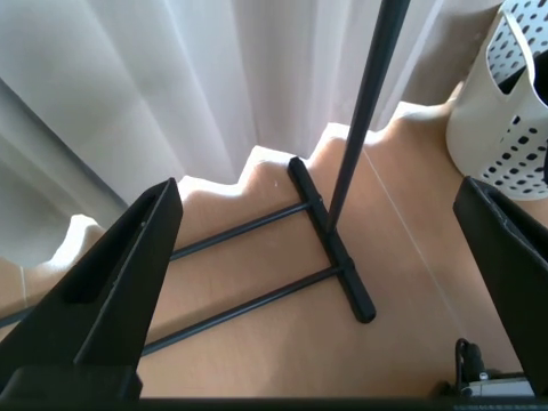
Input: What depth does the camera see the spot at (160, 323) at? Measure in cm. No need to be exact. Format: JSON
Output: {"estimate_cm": 79}
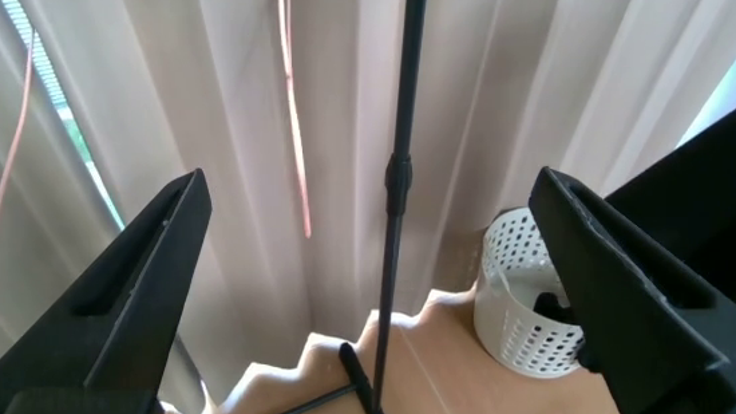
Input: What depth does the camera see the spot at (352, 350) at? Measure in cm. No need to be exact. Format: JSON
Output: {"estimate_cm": 124}
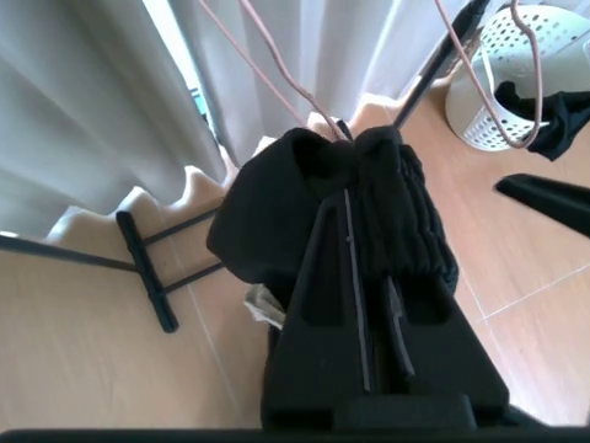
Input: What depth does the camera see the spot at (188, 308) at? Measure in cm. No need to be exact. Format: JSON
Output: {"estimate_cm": 126}
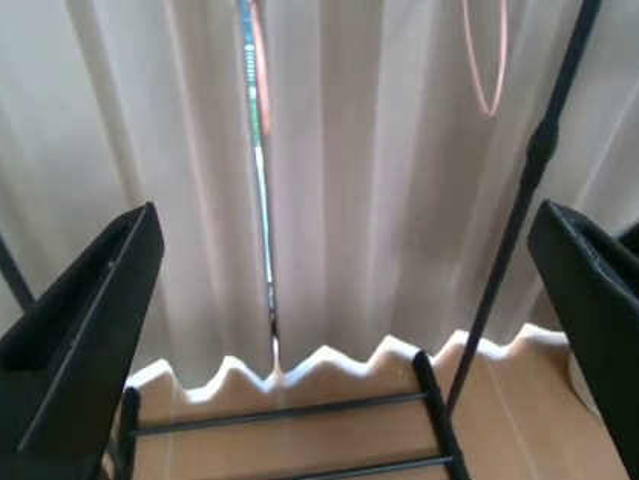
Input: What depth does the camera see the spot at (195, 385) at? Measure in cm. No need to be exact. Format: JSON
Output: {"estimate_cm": 125}
